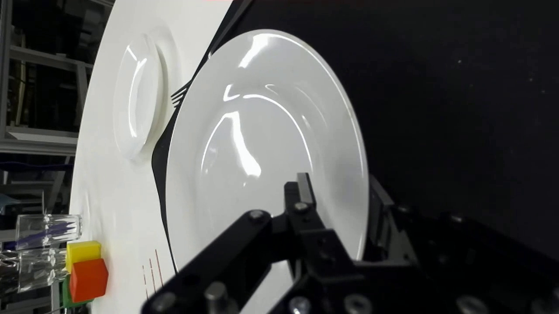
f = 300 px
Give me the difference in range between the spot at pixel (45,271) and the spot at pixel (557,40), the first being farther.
46.4 cm.
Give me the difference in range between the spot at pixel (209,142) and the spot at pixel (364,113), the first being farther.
10.0 cm.
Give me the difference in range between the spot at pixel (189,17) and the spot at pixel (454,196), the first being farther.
22.1 cm.
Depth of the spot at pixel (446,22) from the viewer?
15.6 cm.
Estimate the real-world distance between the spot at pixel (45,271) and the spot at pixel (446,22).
75.5 cm.
